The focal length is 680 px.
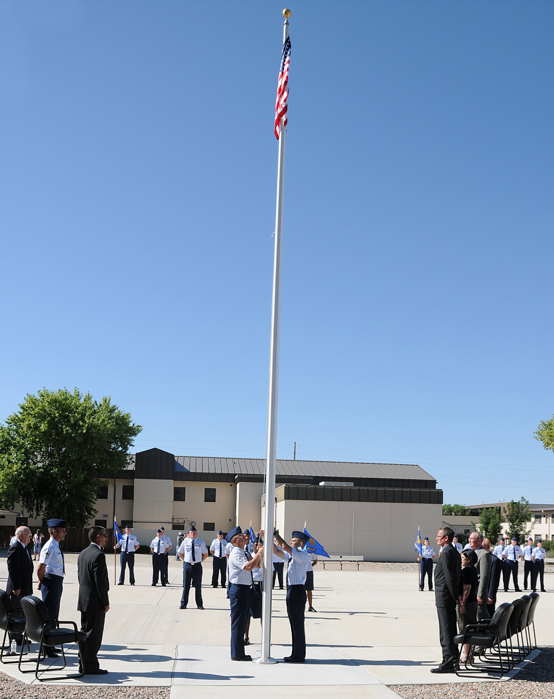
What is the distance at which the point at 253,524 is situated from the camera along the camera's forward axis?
57094 mm

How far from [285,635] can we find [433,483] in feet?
170

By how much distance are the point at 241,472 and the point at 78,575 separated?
5112cm

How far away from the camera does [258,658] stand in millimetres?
10047

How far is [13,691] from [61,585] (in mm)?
3088

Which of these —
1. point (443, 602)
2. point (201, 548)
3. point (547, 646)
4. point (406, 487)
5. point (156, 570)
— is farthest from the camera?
point (406, 487)

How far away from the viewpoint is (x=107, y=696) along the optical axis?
308 inches

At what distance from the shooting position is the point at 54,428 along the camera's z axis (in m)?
50.5

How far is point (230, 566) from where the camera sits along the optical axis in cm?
1059

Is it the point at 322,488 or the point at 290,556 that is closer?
the point at 290,556

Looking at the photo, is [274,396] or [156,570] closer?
[274,396]

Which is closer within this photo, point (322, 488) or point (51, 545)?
point (51, 545)

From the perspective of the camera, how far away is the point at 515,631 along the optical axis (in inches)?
407

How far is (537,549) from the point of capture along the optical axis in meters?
26.4

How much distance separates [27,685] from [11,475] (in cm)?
4274

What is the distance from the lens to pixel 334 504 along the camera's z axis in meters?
45.8

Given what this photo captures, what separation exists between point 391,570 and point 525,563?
1242 centimetres

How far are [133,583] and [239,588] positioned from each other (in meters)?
14.7

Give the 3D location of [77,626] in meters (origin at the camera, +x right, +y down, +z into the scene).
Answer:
(-3.84, 5.33, 13.12)

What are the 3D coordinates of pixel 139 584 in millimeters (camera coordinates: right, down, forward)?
(-4887, 8350, 24250)

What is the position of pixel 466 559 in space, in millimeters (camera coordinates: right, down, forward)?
(2919, 3246, 10523)

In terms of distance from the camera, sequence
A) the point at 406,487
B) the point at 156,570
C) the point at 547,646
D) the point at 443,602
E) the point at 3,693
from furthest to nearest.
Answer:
the point at 406,487 → the point at 156,570 → the point at 547,646 → the point at 443,602 → the point at 3,693

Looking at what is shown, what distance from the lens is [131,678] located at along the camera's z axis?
8.77 metres
